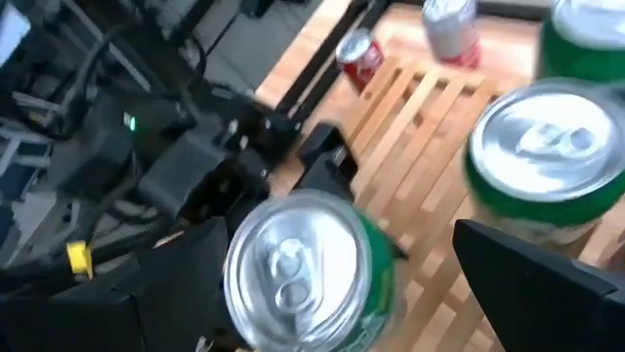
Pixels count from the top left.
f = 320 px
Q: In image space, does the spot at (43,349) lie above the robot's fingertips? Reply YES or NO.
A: NO
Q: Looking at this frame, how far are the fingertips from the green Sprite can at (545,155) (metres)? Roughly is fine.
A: 0.09
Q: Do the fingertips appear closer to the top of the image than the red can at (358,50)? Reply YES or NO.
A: NO
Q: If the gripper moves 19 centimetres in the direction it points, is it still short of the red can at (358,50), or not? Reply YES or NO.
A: YES
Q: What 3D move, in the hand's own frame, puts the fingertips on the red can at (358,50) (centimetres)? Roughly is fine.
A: right by 5, up by 6 and forward by 39
